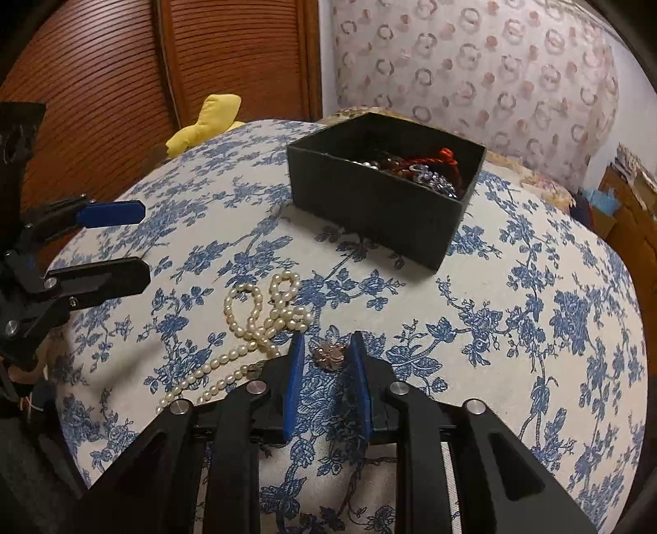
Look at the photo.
Question: I'd like to know the distance between the spot at (317, 434) and the spot at (212, 415).
Options: 5 inches | 10 inches | 2 inches | 1 inch
Answer: 2 inches

Question: Depth-wise, which is further back, the spot at (341, 461) or the spot at (352, 264)?
Options: the spot at (341, 461) | the spot at (352, 264)
Answer: the spot at (352, 264)

Question: hey which is further back, the spot at (406, 275) or the spot at (212, 415)
Options: the spot at (212, 415) | the spot at (406, 275)
Answer: the spot at (406, 275)

Question: Which has the larger depth value, the spot at (232, 248) or the spot at (317, 434)?
Options: the spot at (317, 434) | the spot at (232, 248)
Answer: the spot at (232, 248)

Question: Let me know the depth of the spot at (460, 89).
Options: 151 inches | 50 inches | 87 inches | 261 inches
Answer: 50 inches

Question: Checking: how far is the spot at (352, 264) from the spot at (232, 248)?
Options: 2 inches | 5 inches | 4 inches
Answer: 4 inches

